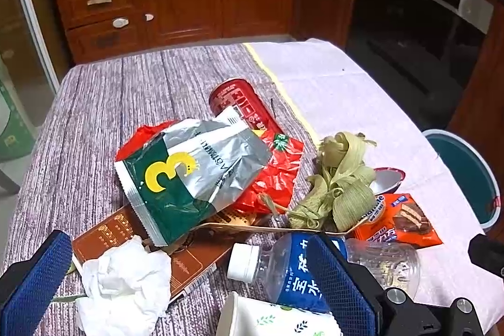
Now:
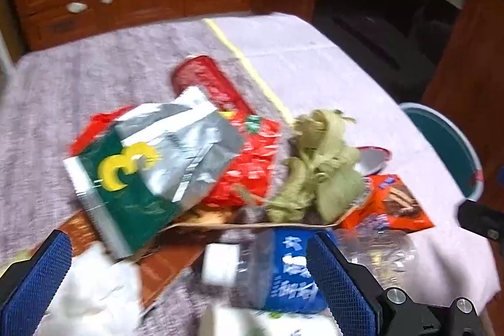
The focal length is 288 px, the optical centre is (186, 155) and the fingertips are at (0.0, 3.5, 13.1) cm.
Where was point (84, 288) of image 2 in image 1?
[121, 272]
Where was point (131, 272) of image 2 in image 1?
[165, 261]
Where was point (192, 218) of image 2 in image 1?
[222, 220]
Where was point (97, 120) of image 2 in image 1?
[140, 131]
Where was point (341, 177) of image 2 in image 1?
[354, 192]
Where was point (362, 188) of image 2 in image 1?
[373, 203]
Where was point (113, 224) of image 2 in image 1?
[152, 221]
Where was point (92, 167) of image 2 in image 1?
[136, 171]
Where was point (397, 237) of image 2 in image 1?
[404, 250]
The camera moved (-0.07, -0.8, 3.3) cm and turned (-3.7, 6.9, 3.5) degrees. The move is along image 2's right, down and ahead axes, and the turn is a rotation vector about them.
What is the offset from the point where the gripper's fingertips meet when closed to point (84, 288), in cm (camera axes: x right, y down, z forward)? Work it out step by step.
In image 1: (121, 272)
Lens distortion: too large to triangulate
Depth by eye ≈ 15.0 cm
Right of the camera ≈ -6.0 cm
Down from the camera ≈ 7.9 cm
Offset = (right, down, depth) - fingertips = (-6.0, 7.9, 15.0) - (0.0, 3.5, 13.1) = (-6.0, 4.4, 1.9) cm
Between the fingers? no
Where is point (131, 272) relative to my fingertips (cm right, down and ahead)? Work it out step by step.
In image 1: (165, 261)
Lens distortion: too large to triangulate
Depth by eye ≈ 17.1 cm
Right of the camera ≈ -3.5 cm
Down from the camera ≈ 7.4 cm
Offset = (right, down, depth) - fingertips = (-3.5, 7.4, 17.1) - (0.0, 3.5, 13.1) = (-3.5, 3.9, 4.0) cm
Between the fingers? no
